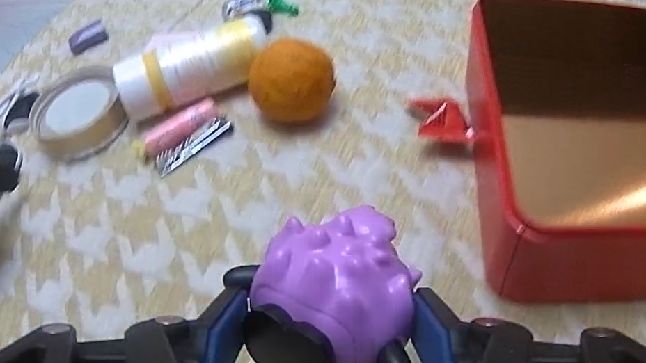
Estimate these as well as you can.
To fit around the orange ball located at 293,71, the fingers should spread 52 millimetres.
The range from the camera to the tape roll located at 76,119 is 331 millimetres.
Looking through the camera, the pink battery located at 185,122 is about 326 millimetres away.
